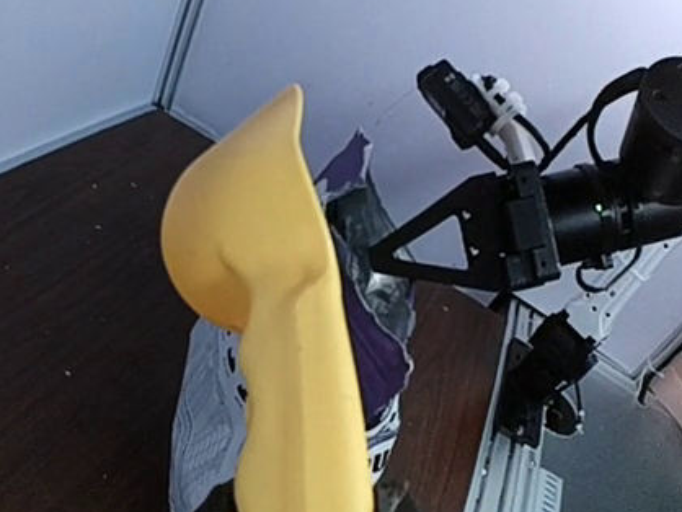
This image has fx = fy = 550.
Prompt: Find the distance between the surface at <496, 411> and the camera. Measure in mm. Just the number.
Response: 690

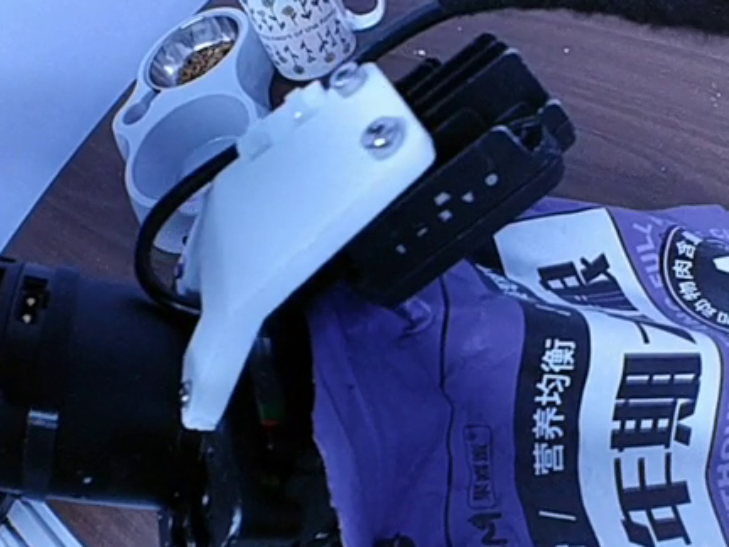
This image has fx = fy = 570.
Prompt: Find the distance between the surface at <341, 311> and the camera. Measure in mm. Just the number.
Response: 120

